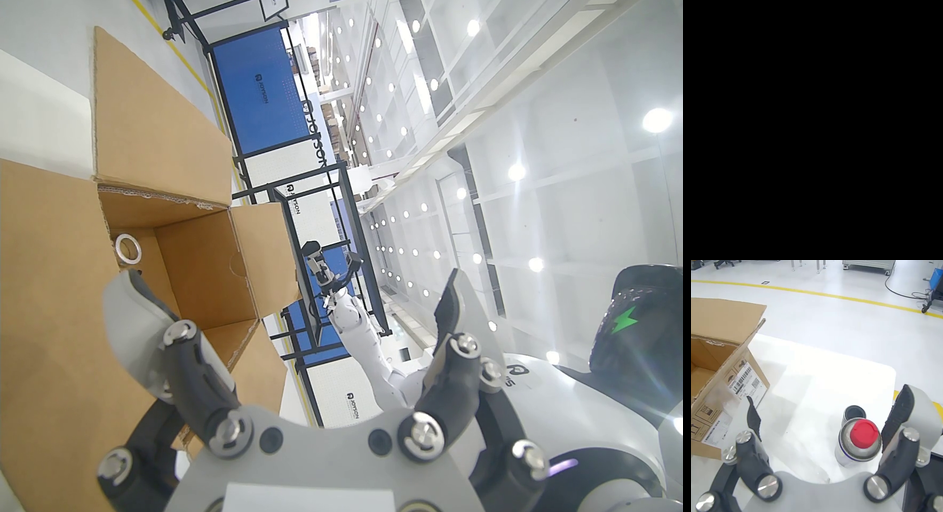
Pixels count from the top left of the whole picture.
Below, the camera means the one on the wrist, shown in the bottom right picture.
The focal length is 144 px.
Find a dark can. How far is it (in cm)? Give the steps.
Pixel: (854, 413)
Endpoints: (843, 417), (863, 409)
Apparent size = sqrt((863 - 843)**2 + (417 - 409)**2) = 22 px
Physical size ~ 5.0 cm
Distance from the camera = focal length * physical size / apparent size = 144 * 5.0 / 22 = 32.7 cm
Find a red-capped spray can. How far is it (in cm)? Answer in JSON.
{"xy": [862, 436], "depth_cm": 18.5}
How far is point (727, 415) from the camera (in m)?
0.312
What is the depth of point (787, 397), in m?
0.434
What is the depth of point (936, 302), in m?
2.020
